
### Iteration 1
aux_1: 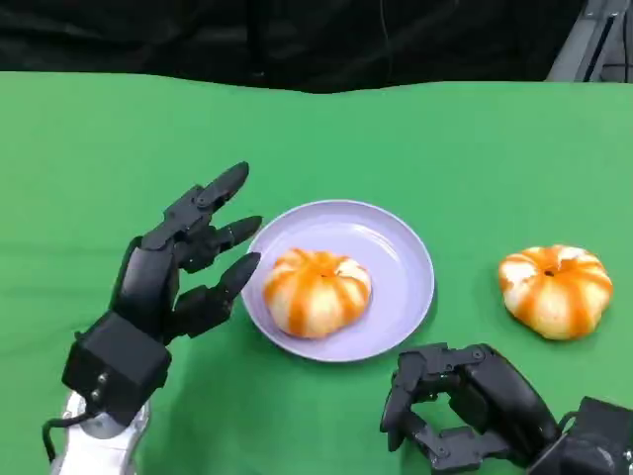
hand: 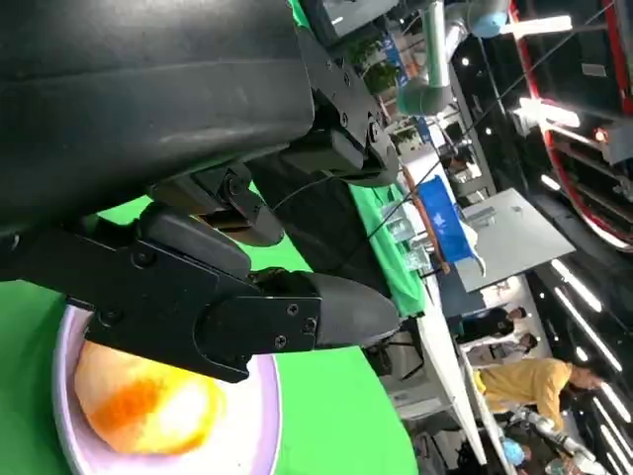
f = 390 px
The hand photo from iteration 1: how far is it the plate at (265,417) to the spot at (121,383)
0.156 metres.
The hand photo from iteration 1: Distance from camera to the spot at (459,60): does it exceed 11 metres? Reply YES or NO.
NO.

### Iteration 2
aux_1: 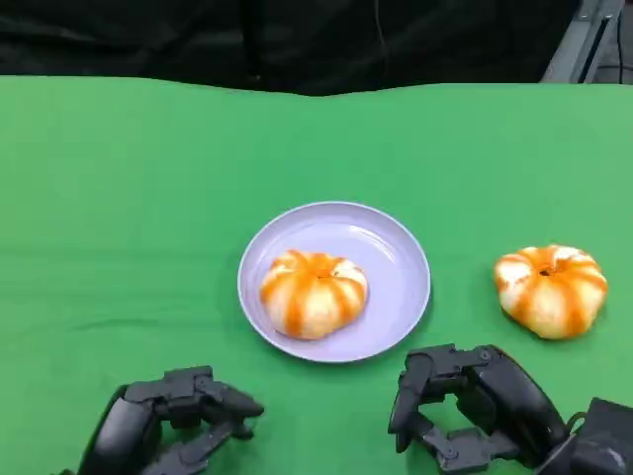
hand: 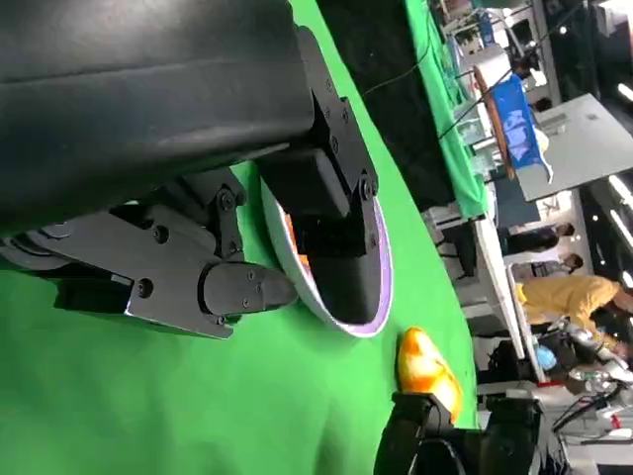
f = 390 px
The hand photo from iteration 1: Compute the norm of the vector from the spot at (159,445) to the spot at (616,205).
5.764 metres.
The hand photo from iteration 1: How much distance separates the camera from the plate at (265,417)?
0.318 metres.
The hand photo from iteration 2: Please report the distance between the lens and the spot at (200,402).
0.179 metres.
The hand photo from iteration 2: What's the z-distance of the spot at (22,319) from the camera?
0.126 metres.
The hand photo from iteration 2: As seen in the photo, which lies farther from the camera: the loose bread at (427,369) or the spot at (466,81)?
The spot at (466,81).
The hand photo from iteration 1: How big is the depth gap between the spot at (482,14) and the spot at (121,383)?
1.348 metres.
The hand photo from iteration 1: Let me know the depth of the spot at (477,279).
1.297 metres.
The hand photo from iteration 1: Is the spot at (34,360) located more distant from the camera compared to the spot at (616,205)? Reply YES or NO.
NO.
